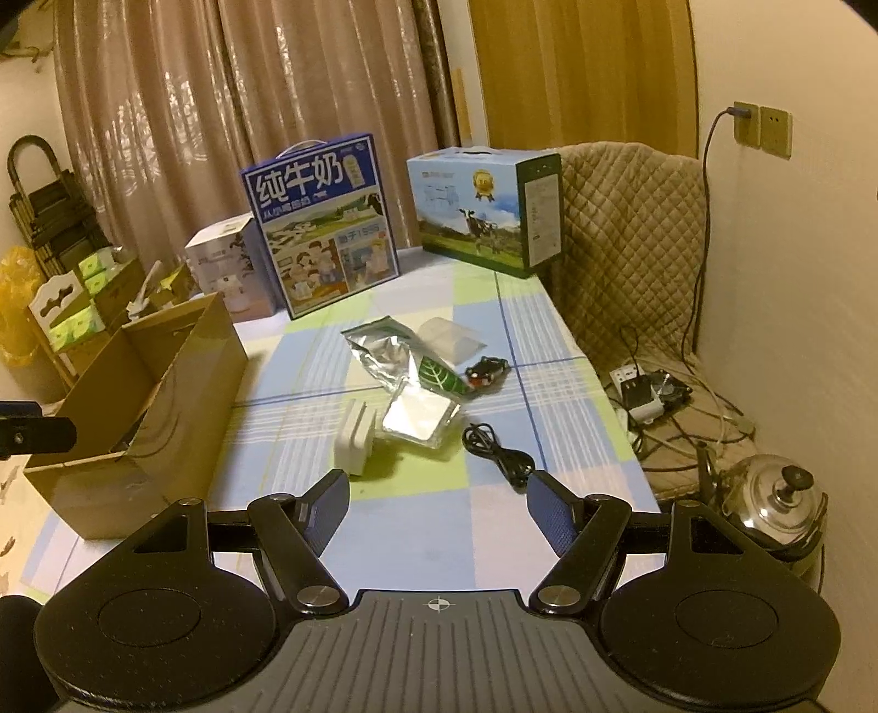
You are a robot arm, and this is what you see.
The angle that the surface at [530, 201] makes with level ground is 89 degrees.
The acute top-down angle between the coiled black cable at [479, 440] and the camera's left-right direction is 63 degrees.
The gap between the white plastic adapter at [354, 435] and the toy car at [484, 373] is 4.6 in.
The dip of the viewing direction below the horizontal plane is 35 degrees.
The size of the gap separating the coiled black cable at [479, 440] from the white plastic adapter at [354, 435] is 3.4 in.
